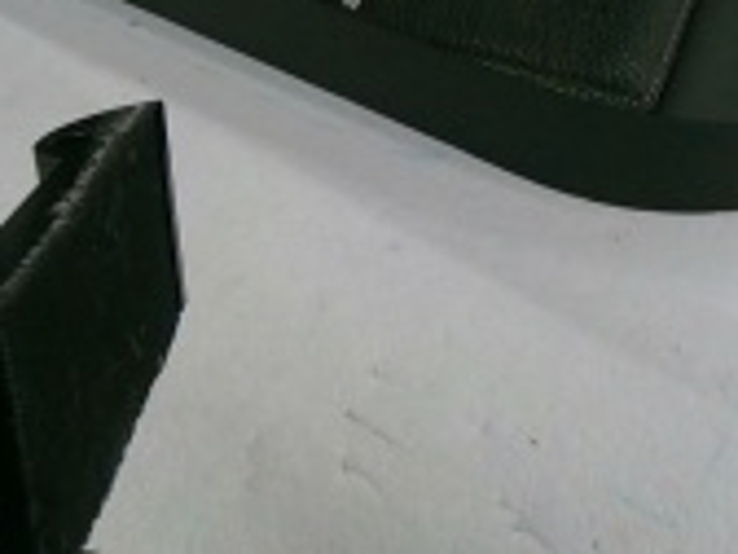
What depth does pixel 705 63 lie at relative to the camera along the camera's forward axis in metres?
0.244

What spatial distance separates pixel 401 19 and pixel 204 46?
0.055 m

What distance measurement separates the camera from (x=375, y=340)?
7.87 inches

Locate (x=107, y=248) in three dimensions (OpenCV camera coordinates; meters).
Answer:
(-0.025, -0.003, 0.095)

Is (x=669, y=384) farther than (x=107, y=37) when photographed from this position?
No

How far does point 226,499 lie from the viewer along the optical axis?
0.181 m

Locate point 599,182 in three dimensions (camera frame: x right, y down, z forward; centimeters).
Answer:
(5.3, -2.2, 21.5)

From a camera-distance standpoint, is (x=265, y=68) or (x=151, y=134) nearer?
(x=151, y=134)

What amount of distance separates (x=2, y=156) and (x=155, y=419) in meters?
0.086

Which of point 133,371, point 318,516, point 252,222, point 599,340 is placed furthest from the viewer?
point 252,222

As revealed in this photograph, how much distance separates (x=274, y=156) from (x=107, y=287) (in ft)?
0.462

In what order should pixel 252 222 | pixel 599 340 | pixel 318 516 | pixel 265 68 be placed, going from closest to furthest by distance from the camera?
pixel 318 516
pixel 599 340
pixel 252 222
pixel 265 68

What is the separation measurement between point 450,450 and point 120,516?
0.203ft

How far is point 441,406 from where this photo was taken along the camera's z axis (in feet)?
0.623

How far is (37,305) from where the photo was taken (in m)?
0.080

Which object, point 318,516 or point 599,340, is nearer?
point 318,516

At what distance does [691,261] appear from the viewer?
0.209 m

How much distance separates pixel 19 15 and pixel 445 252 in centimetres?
14.4

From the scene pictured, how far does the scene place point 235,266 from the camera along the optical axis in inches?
8.36

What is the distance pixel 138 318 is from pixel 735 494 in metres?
0.125

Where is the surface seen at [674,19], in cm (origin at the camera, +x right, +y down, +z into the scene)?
(7.8, -6.5, 23.6)

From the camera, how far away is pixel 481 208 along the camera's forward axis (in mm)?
220

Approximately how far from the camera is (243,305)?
20.6 centimetres
